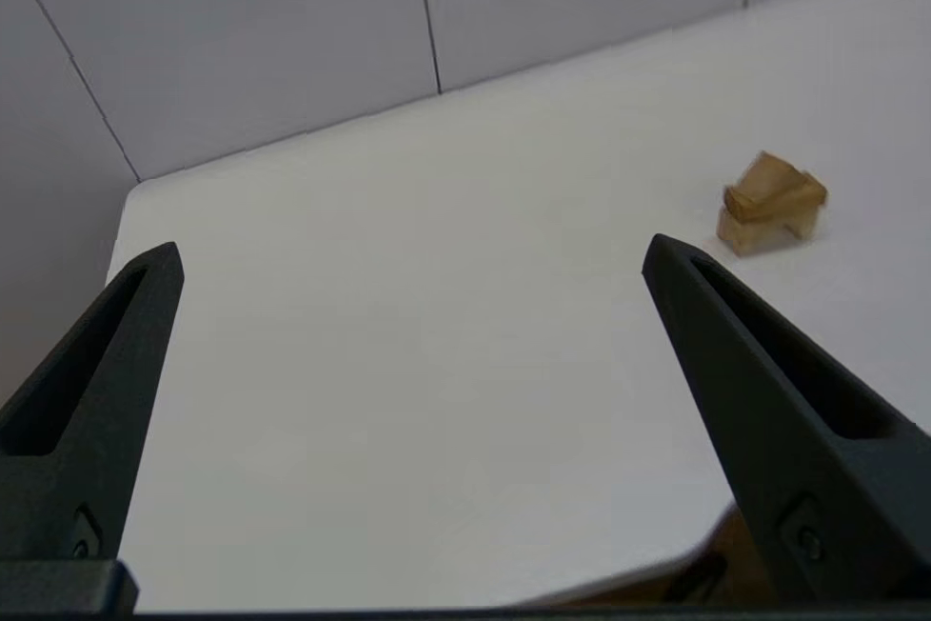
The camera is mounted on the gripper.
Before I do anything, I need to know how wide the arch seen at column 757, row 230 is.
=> 77 millimetres wide.
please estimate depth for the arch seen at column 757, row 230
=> Depth: 460 millimetres.
